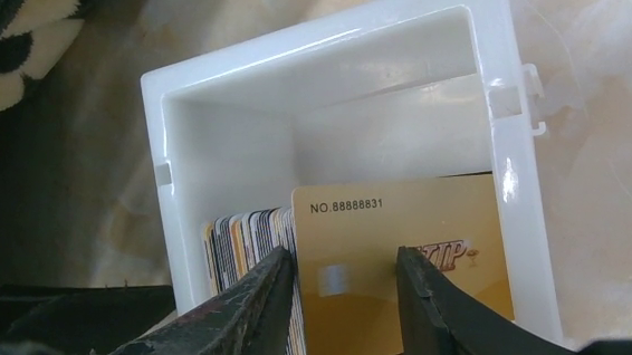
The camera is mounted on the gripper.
Suppose a coordinate system puts the gold card at (456, 258) at a lower x than the credit cards at (248, 241). Toward which image side, right or left, does x increase?
(A) right
(B) left
Answer:
(B) left
If you walked around to the far side and faced the camera, would the credit cards at (248, 241) be on your left or right relative to the gold card at (456, 258)?
(A) left
(B) right
Answer:
(B) right
